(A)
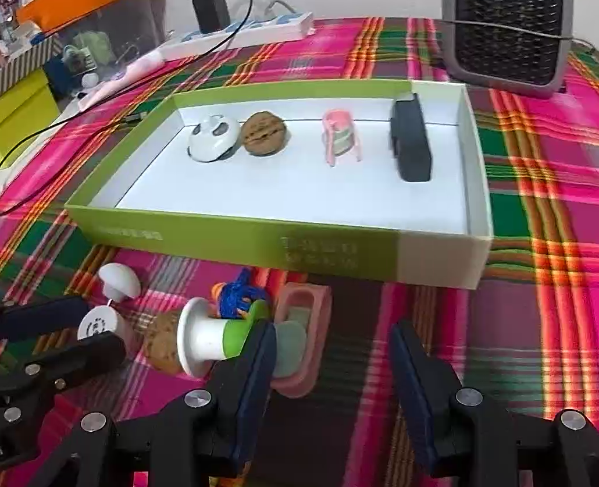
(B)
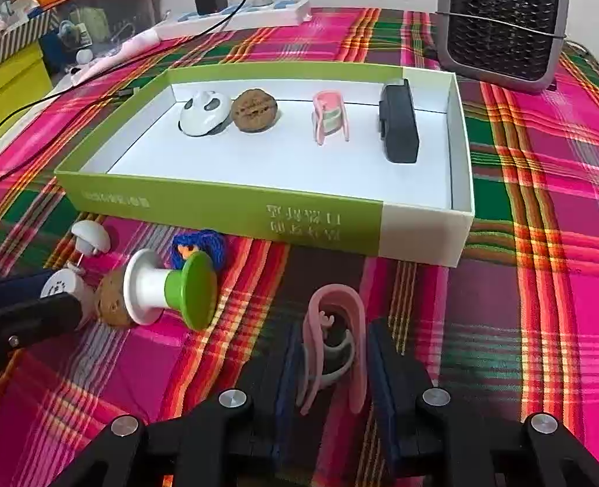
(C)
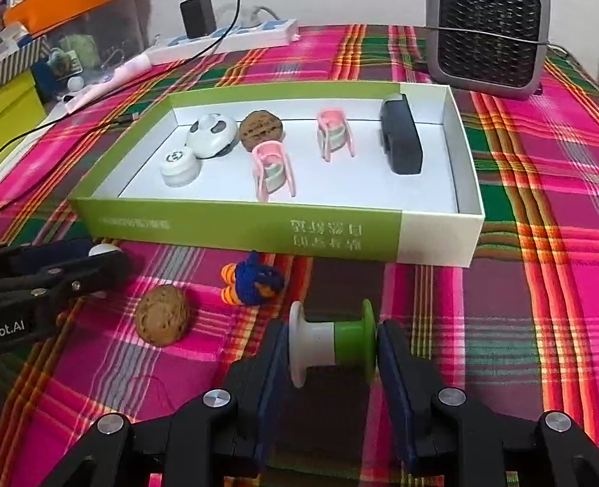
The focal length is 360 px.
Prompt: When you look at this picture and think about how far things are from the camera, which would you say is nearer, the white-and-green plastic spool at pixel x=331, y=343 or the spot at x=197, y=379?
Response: the white-and-green plastic spool at pixel x=331, y=343

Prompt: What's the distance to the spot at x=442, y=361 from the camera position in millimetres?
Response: 137 mm

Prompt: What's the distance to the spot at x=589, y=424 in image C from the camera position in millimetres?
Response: 99 mm

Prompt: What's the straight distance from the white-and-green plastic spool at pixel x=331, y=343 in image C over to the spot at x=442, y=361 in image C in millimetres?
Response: 52 mm

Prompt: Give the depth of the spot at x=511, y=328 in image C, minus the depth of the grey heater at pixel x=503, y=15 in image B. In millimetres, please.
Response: -77 mm

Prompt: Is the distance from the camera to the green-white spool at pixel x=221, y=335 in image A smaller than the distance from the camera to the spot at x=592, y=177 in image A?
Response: yes

